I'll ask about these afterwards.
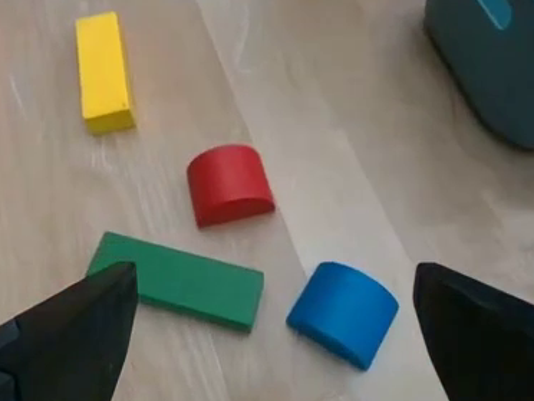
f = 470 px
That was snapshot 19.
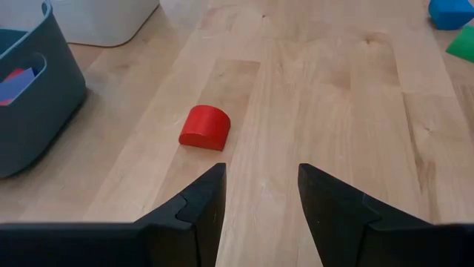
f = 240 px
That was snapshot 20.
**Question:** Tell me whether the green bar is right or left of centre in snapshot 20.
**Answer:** right

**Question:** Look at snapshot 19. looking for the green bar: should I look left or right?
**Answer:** left

